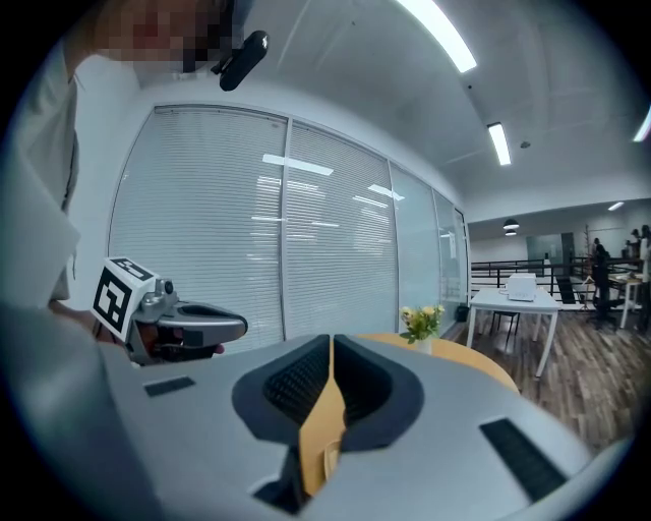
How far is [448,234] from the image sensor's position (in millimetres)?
2232

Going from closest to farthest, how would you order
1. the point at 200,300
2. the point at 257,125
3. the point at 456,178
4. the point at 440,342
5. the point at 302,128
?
the point at 200,300 → the point at 440,342 → the point at 257,125 → the point at 302,128 → the point at 456,178

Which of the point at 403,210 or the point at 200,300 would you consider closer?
the point at 200,300

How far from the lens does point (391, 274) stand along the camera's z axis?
4.588ft

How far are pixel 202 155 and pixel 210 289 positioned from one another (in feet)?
2.678

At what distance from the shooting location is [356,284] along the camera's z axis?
118.2 cm

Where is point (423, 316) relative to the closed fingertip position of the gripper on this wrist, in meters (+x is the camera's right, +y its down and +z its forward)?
(0.368, 0.165, 0.398)

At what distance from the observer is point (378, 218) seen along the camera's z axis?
134.2 cm

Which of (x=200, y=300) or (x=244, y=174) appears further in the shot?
(x=244, y=174)

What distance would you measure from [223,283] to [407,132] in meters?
2.950

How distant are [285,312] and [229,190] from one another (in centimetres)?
80.7

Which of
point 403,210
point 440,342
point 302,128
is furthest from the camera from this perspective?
point 403,210

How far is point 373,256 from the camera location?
1290 mm

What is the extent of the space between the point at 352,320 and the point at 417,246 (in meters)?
1.185

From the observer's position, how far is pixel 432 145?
2.202 m

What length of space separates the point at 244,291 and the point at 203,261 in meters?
0.281

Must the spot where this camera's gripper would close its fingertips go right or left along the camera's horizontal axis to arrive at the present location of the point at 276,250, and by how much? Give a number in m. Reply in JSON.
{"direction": "left", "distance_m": 0.303}

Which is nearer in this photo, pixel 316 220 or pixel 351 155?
pixel 316 220

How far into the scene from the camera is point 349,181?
1.195 meters

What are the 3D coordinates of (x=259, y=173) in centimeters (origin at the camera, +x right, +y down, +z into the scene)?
(-43.1, -54.4, 85.9)

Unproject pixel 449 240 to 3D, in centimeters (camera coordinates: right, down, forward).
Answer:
(209.6, -31.7, 224.6)

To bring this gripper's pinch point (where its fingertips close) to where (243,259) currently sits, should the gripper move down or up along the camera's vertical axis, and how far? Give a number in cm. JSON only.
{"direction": "up", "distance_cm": 4.7}

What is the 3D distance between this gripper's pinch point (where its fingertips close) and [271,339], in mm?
926

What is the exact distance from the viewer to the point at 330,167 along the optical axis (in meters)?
1.108

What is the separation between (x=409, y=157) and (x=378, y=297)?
1925 mm

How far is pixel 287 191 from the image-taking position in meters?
0.939

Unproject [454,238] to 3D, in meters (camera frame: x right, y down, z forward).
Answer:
(2.373, -0.383, 2.399)
